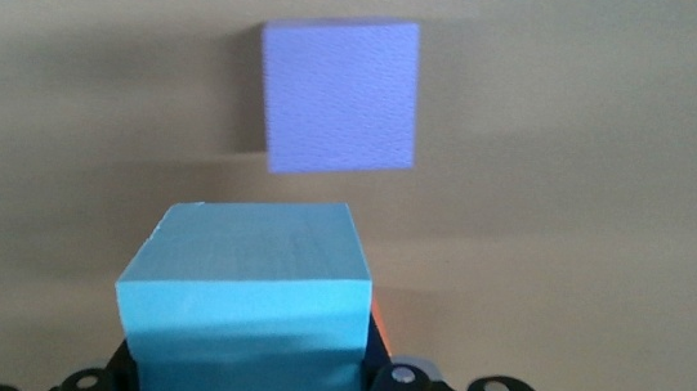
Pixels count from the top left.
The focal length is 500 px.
Q1. When you look at this picture and think about how far things are from the camera, which would you say is nearer, the blue block seen at (245, 335) or the purple block seen at (340, 95)?
A1. the blue block

Q2. To pick up the purple block seen at (340, 95), how wide is it across?
A2. approx. 5.9 cm

Q3. Distance of the blue block seen at (245, 335) relative to the purple block seen at (340, 95)?
A3. approx. 10.4 cm

